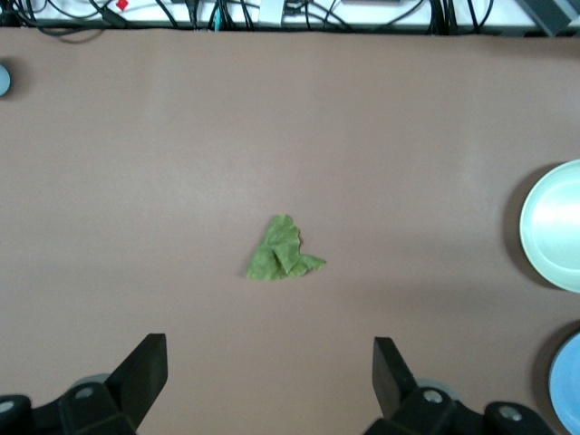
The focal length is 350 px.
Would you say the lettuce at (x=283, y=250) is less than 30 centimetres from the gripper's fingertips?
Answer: nope
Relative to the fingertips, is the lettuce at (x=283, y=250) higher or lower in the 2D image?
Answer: higher
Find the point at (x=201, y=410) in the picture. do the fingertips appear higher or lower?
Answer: higher
